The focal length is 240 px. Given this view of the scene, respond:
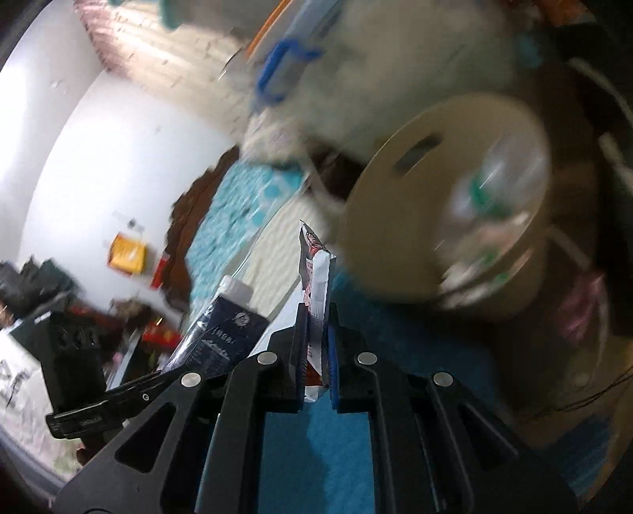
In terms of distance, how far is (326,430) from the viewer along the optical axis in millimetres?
132

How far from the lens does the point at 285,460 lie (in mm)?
142

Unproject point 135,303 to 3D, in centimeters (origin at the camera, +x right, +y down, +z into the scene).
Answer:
(-182.6, 48.8, 194.6)

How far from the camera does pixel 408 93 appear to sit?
244mm

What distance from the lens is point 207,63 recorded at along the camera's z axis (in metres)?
1.137

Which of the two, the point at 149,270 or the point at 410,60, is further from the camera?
the point at 149,270

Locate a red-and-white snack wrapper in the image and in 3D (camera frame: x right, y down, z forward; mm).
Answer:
[315,284], at (-1, 13, 104)

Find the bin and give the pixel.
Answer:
(455, 198)

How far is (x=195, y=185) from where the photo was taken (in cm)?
215.9

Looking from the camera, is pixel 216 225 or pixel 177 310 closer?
pixel 216 225

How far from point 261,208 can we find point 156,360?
208.7 centimetres

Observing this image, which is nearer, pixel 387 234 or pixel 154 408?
pixel 154 408

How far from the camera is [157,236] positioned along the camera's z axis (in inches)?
83.07

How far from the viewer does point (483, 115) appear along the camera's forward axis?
0.544 ft

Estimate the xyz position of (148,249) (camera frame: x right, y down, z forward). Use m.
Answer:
(-1.729, -0.060, 2.085)

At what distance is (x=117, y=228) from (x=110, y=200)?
1.062 ft

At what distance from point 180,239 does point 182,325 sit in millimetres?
866

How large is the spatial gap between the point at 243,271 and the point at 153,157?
228.1cm

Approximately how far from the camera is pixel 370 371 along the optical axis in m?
0.072
